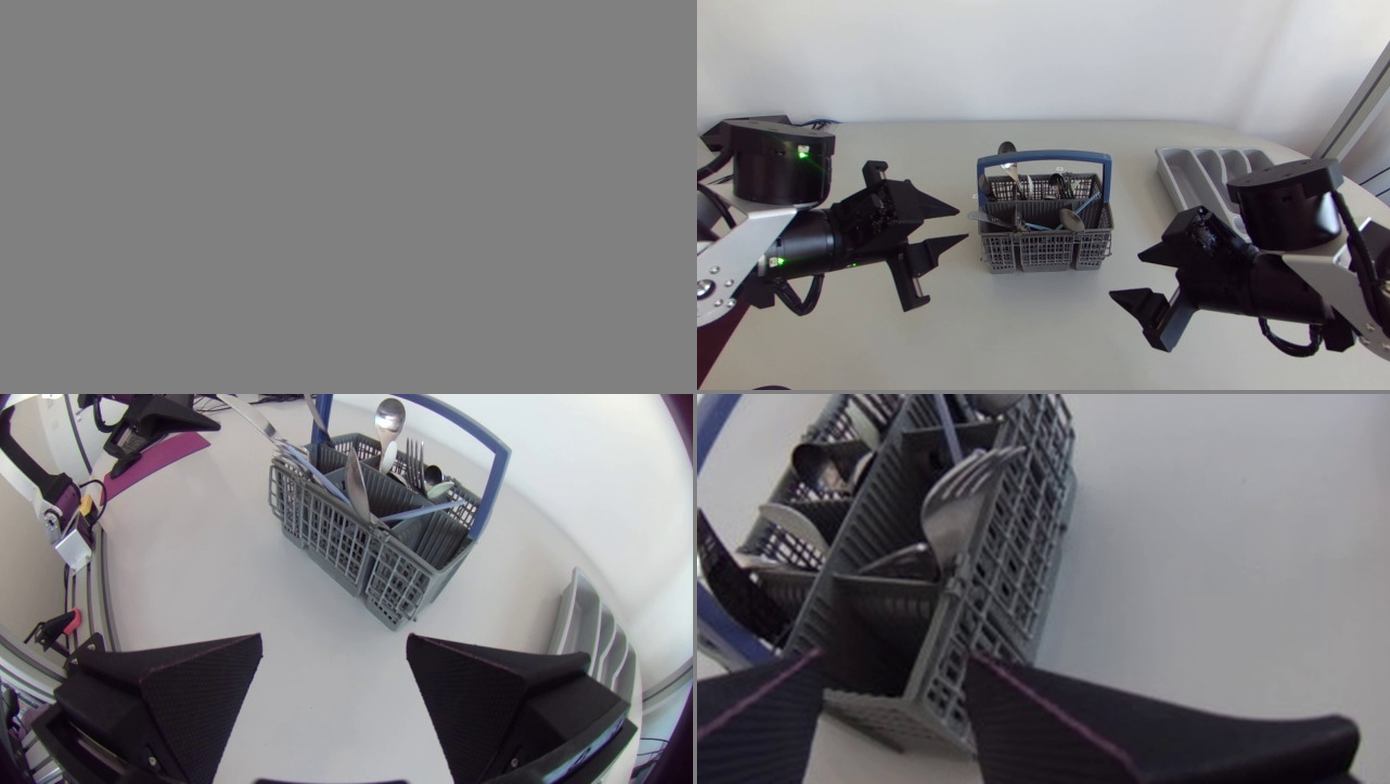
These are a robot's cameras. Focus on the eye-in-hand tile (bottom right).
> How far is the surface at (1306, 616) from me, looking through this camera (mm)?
That's 275mm.
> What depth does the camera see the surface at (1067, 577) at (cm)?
Around 33.6cm.
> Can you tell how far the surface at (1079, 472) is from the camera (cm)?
It's 37.9cm away.
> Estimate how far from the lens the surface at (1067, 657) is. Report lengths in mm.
Roughly 308mm.
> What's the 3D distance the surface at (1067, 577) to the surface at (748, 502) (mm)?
It's about 389mm.
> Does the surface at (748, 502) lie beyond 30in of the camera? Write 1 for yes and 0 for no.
0
